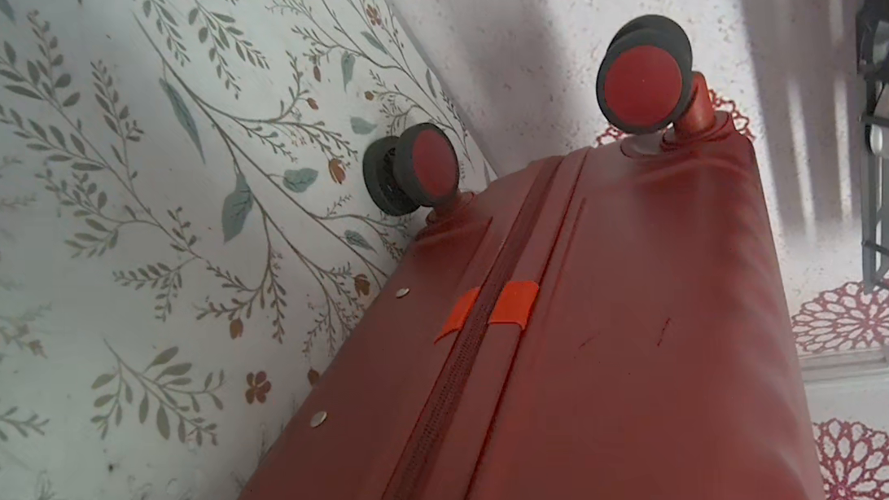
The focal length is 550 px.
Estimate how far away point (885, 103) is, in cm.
39.7
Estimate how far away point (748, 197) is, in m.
0.296
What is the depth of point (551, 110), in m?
0.567
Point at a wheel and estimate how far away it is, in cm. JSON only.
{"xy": [646, 66], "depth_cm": 33.2}
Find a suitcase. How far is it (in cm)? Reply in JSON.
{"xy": [624, 388], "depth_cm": 19.1}
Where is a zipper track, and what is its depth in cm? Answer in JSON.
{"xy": [467, 351], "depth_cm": 25.5}
